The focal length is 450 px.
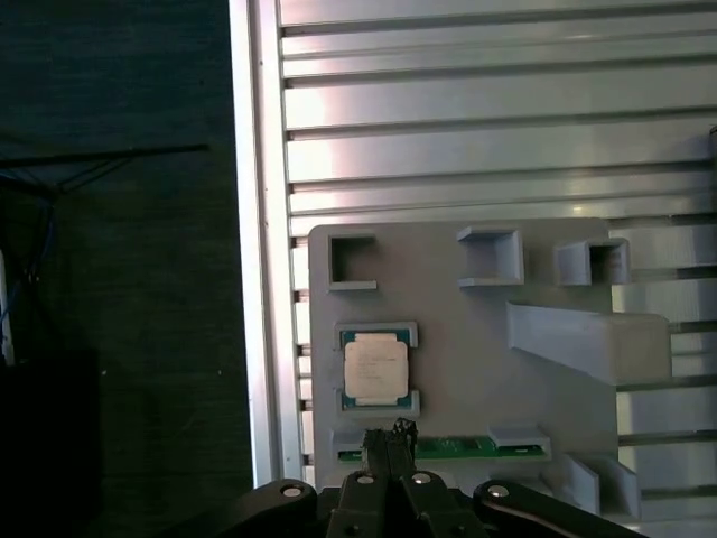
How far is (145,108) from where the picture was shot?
119.2 cm

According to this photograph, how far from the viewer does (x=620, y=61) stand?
1.076 feet

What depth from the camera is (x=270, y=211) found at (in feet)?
1.087

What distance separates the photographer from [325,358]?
0.318m

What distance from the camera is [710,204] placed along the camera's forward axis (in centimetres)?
32.5

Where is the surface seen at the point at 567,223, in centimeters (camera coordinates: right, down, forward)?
(15.2, -3.7, 32.0)

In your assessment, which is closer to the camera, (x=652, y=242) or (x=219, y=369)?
(x=652, y=242)

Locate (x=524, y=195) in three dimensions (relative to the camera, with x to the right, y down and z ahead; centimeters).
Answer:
(12.4, -5.9, 32.7)

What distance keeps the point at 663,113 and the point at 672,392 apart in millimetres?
207

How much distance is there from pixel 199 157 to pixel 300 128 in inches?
37.48

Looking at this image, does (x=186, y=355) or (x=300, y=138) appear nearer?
(x=300, y=138)

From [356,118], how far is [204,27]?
1.100 m

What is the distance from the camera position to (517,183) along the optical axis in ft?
1.076

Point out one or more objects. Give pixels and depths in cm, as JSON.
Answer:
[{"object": "cpu", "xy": [375, 369], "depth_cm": 30.3}, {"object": "grey fixture tray", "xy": [469, 358], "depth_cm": 31.8}, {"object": "slatted table", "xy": [447, 111], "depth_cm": 32.9}]

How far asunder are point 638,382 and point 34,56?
5.177 feet

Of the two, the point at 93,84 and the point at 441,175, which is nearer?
the point at 441,175

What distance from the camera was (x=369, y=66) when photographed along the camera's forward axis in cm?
33.1

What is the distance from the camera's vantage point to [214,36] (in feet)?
3.891
